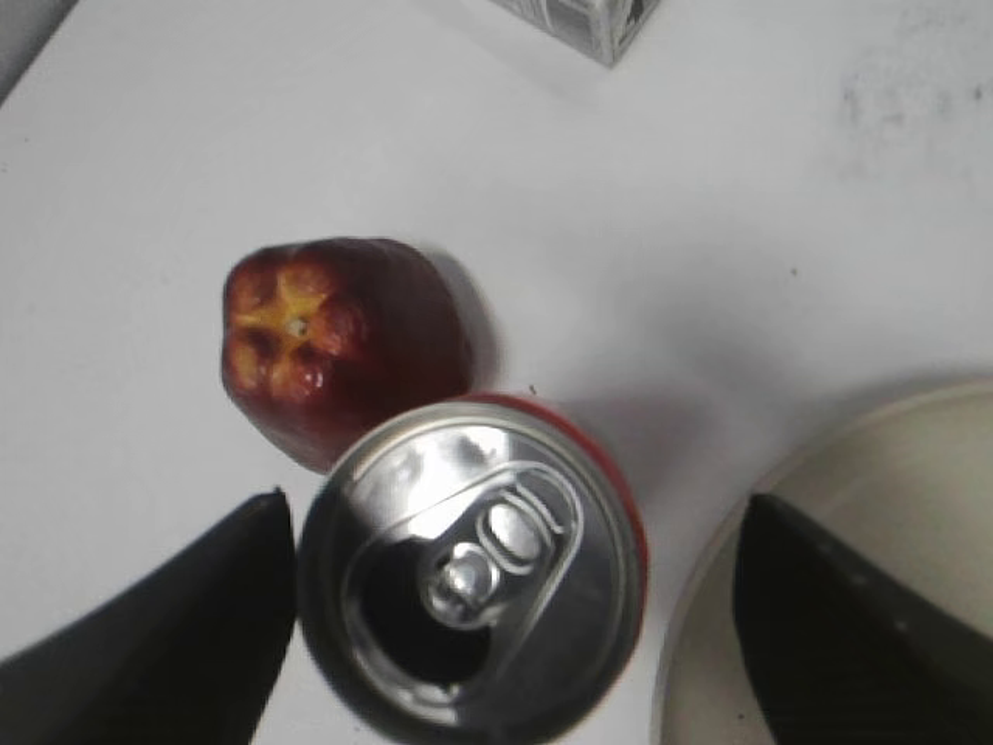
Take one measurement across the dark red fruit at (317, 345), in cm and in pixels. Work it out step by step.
Real size ≈ 7.4 cm
Endpoints: (228, 396), (441, 277)
Size in the image = √((441 − 228)² + (396 − 277)²) = 244 px
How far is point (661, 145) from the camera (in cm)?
24.4
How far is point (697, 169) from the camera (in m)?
0.241
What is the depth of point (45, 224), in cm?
27.5
